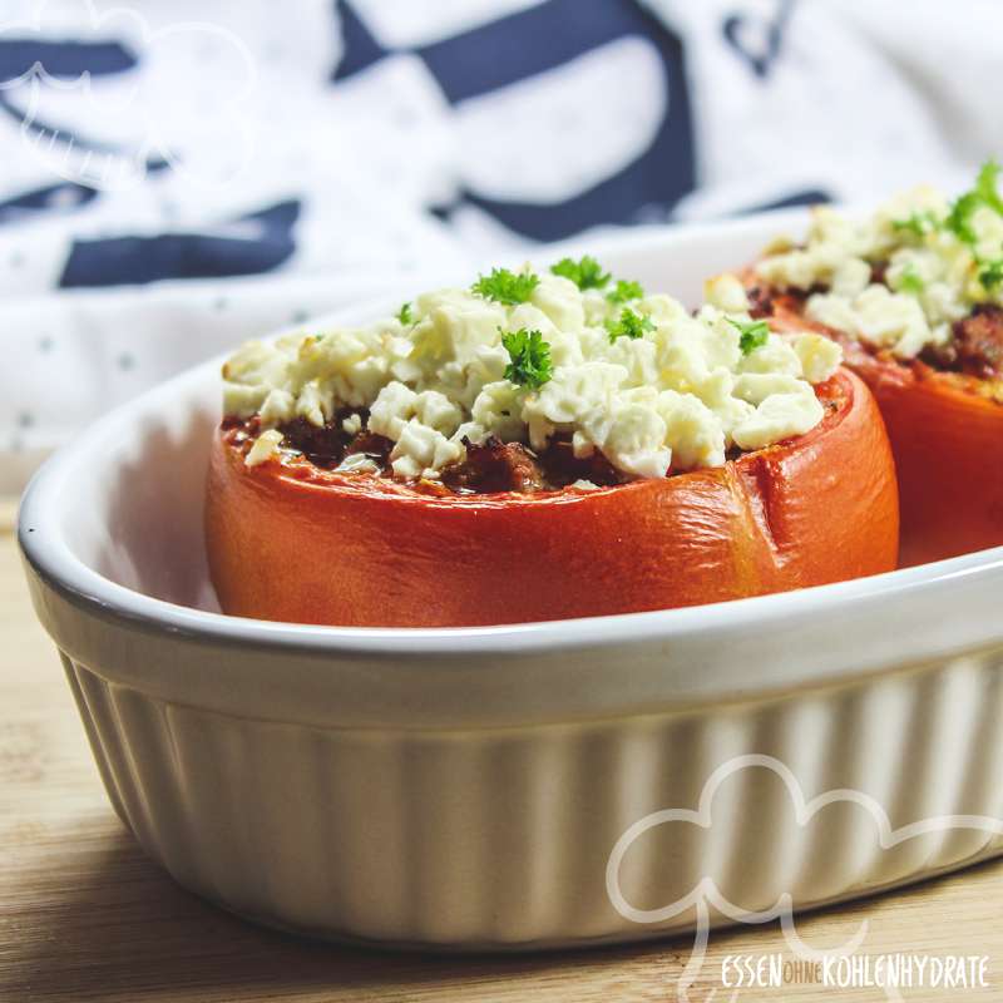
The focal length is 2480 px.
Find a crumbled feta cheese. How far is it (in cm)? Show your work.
Location: (576, 398)
Edges: (230, 383), (831, 372)
Size in pixels = sqrt((831 - 230)**2 + (383 - 372)**2) = 601 px
True size ~ 8.0 cm
Distance from the camera = focal length * true size / size in pixels = 2480 * 8.0 / 601 = 33.0 cm
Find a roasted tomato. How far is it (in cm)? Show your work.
Location: (552, 535)
Edges: (211, 561), (893, 505)
Size in pixels = sqrt((893 - 211)**2 + (561 - 505)**2) = 684 px
True size ~ 8.7 cm
Distance from the camera = focal length * true size / size in pixels = 2480 * 8.7 / 684 = 31.5 cm
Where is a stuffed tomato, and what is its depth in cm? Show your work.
Location: (543, 459)
Edges: (212, 474), (889, 449)
Size in pixels = sqrt((889 - 212)**2 + (474 - 449)**2) = 677 px
True size ~ 8.8 cm
Distance from the camera = focal length * true size / size in pixels = 2480 * 8.8 / 677 = 32.2 cm
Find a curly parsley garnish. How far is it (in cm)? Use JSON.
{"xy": [507, 286], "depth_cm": 33.5}
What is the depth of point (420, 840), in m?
0.29
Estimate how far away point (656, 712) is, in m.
0.29
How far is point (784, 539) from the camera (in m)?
0.32
